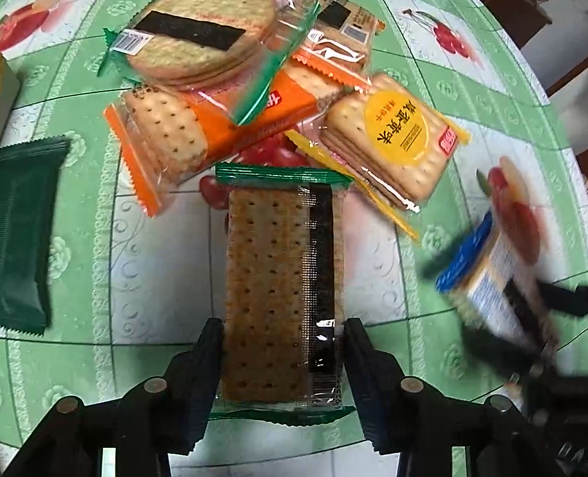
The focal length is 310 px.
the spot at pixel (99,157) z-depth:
12.2 centimetres
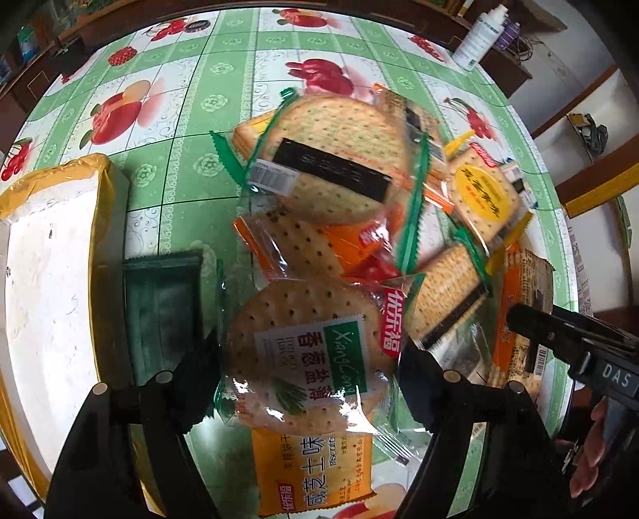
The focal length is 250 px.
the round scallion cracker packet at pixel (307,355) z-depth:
8.8 centimetres
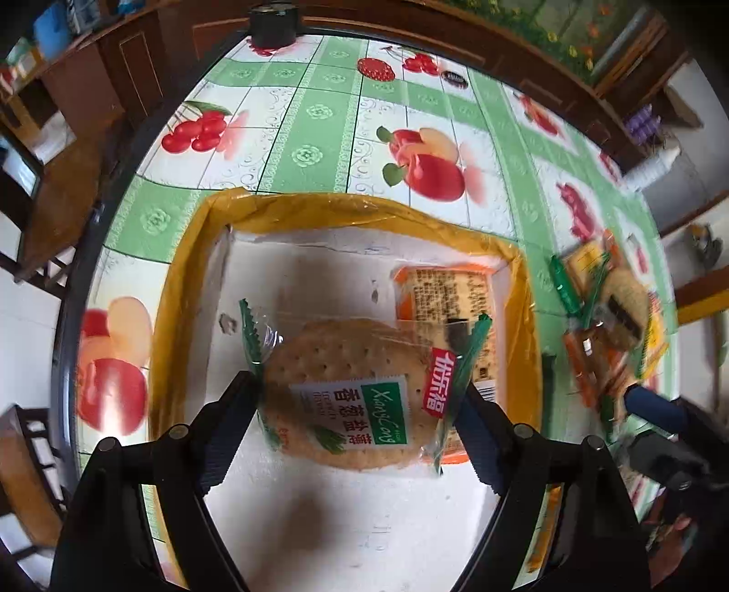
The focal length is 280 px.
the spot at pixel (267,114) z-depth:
18.8 centimetres
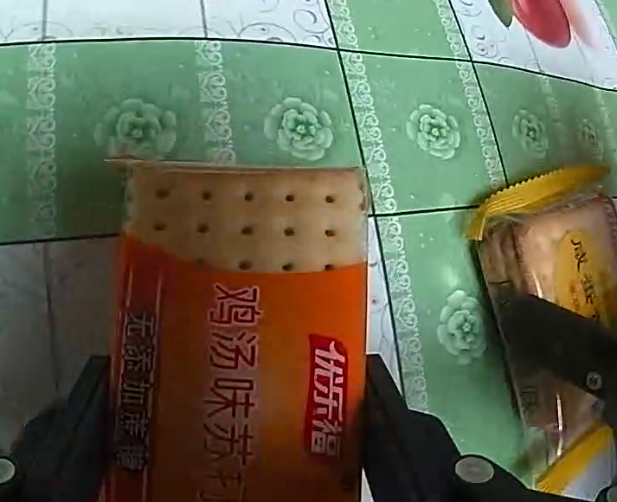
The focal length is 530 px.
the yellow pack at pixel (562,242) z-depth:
15.9 centimetres
